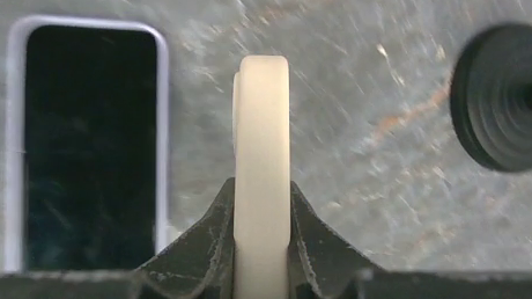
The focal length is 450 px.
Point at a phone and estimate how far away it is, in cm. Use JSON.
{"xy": [87, 128], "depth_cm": 23.4}
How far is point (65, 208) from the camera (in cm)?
23.1
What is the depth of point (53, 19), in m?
0.229
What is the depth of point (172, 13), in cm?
25.9
